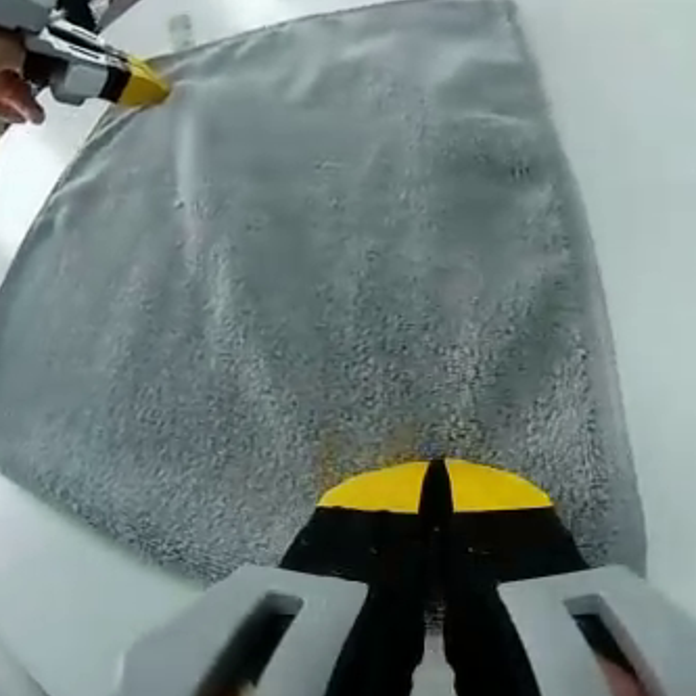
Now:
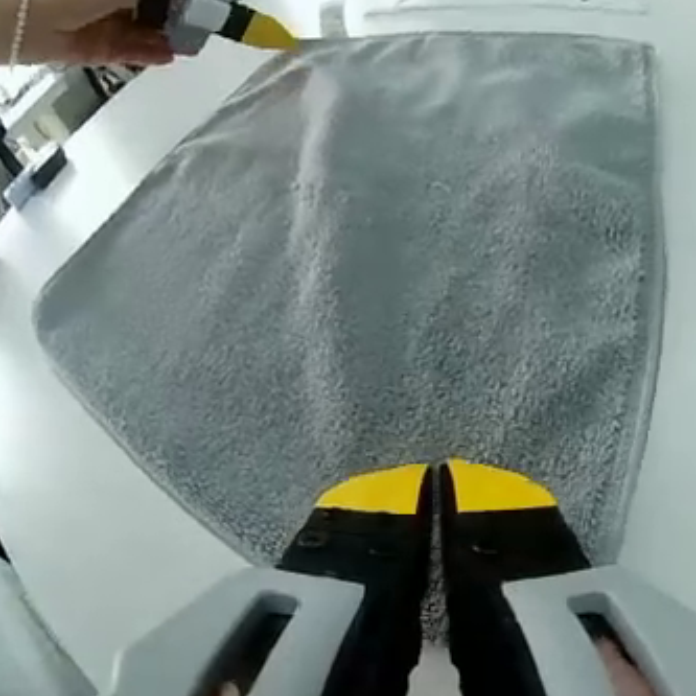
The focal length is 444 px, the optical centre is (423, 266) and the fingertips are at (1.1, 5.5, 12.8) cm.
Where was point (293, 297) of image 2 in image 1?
[208, 317]
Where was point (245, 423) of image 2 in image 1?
[200, 466]
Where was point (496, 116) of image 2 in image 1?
[369, 84]
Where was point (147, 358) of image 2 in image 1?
[77, 427]
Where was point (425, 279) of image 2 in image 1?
[341, 261]
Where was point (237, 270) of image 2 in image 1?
[142, 305]
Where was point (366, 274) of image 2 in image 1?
[279, 273]
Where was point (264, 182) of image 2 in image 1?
[146, 208]
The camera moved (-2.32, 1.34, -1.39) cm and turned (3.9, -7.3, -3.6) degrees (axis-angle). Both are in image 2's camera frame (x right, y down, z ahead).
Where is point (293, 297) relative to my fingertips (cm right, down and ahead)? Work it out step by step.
Same point in image 1: (208, 317)
Lens distortion: too large to triangulate
Depth ≈ 18.9 cm
Right of the camera ≈ -5.7 cm
Down from the camera ≈ 1.4 cm
Offset = (right, down, depth) − fingertips = (-5.7, 1.4, 18.9) − (1.1, 5.5, 12.8) = (-6.8, -4.1, 6.1) cm
Would closing now pinch that exact spot? no
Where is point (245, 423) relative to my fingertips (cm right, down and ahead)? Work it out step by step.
Same point in image 1: (200, 466)
Lens distortion: too large to triangulate
Depth ≈ 15.6 cm
Right of the camera ≈ -7.0 cm
Down from the camera ≈ 6.1 cm
Offset = (right, down, depth) − fingertips = (-7.0, 6.1, 15.6) − (1.1, 5.5, 12.8) = (-8.1, 0.6, 2.8) cm
Would closing now pinch that exact spot? no
